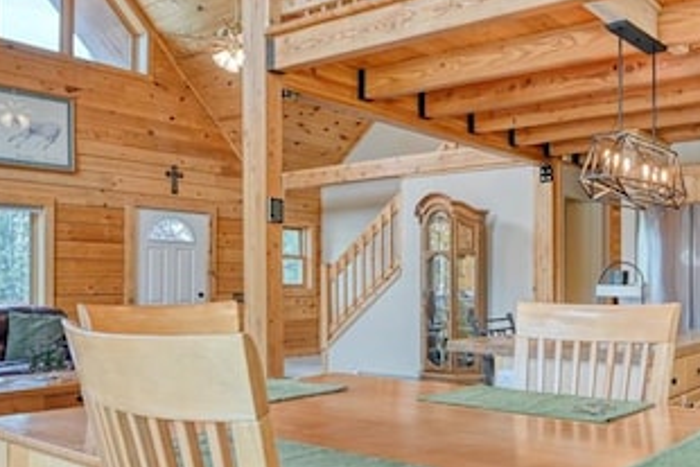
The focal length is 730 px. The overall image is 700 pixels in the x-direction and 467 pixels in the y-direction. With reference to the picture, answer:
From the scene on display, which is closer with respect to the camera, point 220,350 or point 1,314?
point 220,350

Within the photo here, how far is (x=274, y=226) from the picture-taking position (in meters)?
3.53

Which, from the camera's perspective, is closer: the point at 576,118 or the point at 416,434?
the point at 416,434

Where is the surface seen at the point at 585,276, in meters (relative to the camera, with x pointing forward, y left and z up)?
(7.02, -2.35, -0.43)

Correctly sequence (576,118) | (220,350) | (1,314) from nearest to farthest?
(220,350) < (576,118) < (1,314)

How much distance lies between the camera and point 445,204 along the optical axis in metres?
7.07

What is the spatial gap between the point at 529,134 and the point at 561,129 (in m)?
0.28

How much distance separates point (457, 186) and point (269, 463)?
679 cm

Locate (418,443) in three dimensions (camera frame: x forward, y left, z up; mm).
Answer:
(1368, -133, -400)

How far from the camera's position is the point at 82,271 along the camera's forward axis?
7.78 meters

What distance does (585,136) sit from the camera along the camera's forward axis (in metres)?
5.32

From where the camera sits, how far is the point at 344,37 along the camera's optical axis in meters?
3.30

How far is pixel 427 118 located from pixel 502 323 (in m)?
2.62

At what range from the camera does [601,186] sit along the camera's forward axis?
2994 millimetres

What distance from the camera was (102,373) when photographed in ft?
3.12

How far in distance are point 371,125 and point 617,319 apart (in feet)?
25.0

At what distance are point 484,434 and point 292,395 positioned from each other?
0.65 metres

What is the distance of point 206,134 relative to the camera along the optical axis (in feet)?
29.3

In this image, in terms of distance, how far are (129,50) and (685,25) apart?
6724 mm

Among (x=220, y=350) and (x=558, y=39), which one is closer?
(x=220, y=350)

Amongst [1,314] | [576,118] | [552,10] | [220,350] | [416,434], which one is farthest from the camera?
[1,314]

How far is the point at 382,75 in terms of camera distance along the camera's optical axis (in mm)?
4079

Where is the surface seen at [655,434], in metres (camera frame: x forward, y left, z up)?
(1.35, -0.60, -0.39)
